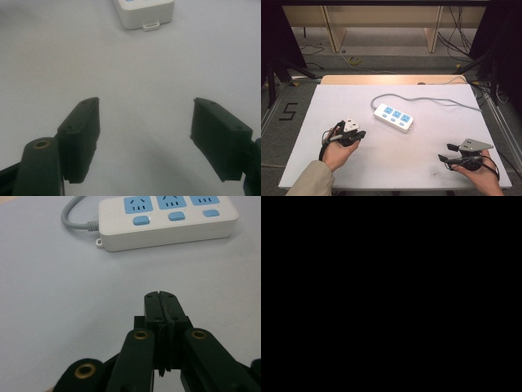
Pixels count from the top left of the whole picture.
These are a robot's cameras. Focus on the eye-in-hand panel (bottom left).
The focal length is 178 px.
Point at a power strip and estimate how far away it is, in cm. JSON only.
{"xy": [166, 219], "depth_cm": 20.8}
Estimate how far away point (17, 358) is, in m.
0.164
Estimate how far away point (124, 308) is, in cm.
18.6
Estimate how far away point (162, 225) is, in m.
0.204
